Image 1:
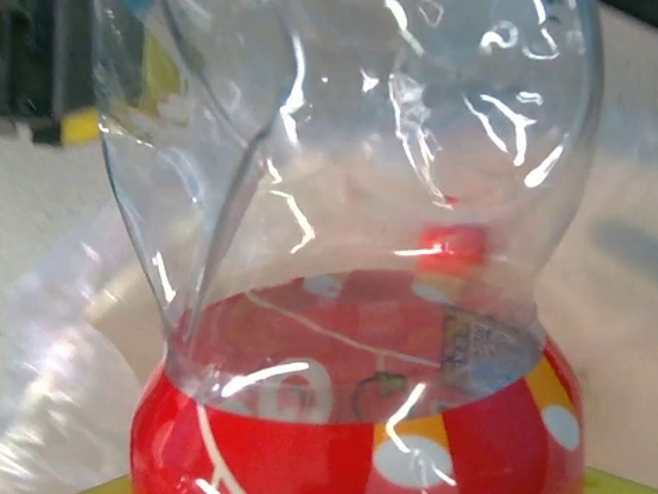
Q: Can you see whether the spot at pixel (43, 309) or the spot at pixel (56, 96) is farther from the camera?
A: The spot at pixel (43, 309).
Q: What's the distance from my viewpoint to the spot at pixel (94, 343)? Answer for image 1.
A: 51.6 centimeters.
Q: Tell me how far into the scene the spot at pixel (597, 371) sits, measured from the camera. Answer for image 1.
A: 40.4 centimeters.
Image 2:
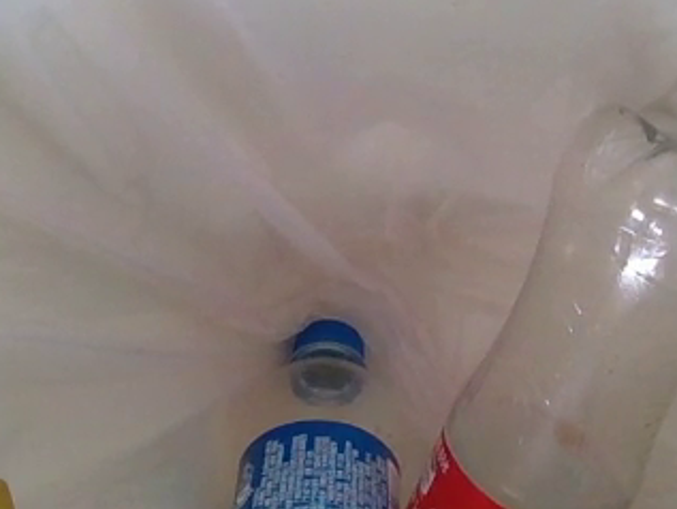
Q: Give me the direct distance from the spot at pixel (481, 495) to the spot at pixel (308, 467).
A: 5.4 centimeters.
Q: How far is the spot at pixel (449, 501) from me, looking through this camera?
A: 26.0 centimeters.
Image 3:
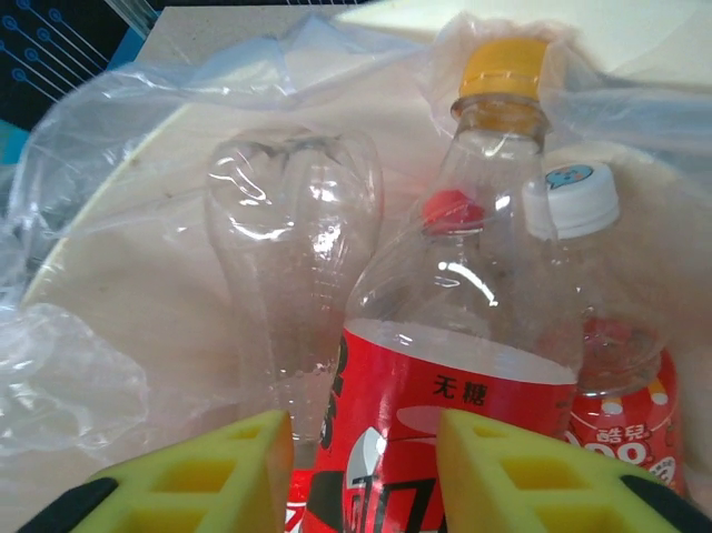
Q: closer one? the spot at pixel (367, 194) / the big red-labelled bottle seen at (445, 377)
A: The big red-labelled bottle seen at (445, 377).
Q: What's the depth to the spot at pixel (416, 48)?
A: 12.3 centimeters.
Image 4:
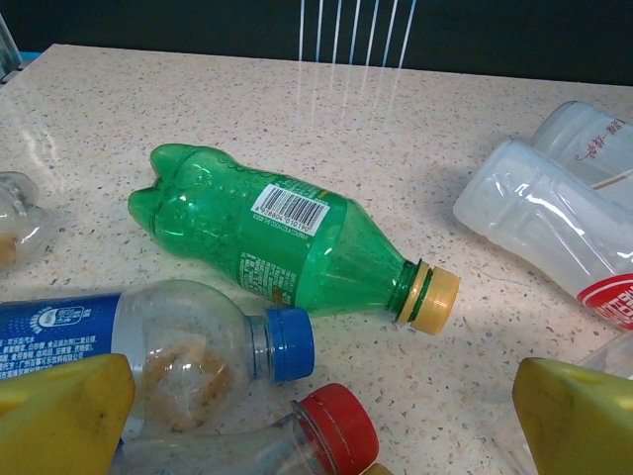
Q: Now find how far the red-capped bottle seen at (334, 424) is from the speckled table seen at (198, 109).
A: 28.8 centimeters.
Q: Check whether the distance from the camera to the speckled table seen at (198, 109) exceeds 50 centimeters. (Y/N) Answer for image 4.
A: N.
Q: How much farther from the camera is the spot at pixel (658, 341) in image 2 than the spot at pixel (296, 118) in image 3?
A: 10.3 centimeters.
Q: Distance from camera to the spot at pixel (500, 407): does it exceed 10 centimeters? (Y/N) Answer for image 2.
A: Y.
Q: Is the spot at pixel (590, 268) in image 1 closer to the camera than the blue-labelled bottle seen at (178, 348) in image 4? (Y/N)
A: N.
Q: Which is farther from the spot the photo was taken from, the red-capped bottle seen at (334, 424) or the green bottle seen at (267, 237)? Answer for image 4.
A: The green bottle.
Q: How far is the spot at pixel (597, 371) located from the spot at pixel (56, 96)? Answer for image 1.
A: 39.5 centimeters.
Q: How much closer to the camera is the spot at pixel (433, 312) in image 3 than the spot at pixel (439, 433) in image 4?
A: 4.9 centimeters.
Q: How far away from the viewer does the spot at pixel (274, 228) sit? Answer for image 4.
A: 16.7 centimeters.
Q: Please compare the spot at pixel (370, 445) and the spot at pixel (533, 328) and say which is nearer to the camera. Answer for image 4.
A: The spot at pixel (370, 445).
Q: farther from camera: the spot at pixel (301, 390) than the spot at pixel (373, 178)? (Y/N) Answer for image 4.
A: N.
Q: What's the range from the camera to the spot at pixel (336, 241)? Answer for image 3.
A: 14.5 centimeters.
